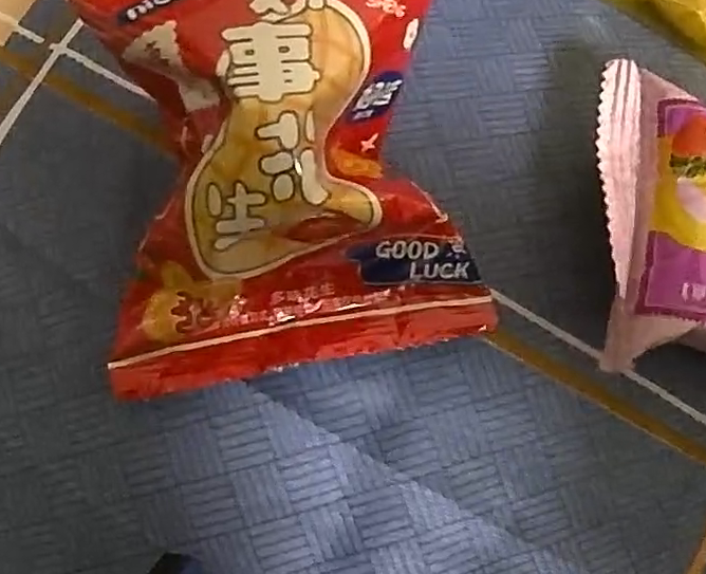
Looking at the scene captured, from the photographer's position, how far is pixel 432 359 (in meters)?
0.129

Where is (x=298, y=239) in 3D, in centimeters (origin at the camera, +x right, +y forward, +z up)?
(-0.9, 10.8, 0.8)

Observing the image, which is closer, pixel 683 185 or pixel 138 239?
pixel 683 185

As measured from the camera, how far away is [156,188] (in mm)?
135

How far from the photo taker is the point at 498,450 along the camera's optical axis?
12.5cm

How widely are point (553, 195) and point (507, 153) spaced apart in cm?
1.4

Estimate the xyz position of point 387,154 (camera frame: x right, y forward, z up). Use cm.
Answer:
(0.7, 13.8, 2.9)

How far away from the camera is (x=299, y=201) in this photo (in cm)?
9.7

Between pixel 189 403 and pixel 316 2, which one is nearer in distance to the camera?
pixel 316 2

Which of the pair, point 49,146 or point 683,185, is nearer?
point 683,185

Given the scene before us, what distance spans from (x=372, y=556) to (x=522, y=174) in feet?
0.284

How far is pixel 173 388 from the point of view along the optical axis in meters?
0.118

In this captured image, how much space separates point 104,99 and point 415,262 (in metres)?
0.083

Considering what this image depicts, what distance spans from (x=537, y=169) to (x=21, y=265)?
11.6 centimetres

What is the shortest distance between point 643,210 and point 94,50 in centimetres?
12.9

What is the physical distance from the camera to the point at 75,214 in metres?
0.134

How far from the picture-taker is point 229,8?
92mm

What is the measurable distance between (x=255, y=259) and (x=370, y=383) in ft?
0.121

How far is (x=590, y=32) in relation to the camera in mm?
148

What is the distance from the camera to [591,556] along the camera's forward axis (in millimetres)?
120

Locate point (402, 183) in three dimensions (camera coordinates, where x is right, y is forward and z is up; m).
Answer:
(0.009, 0.116, 0.019)
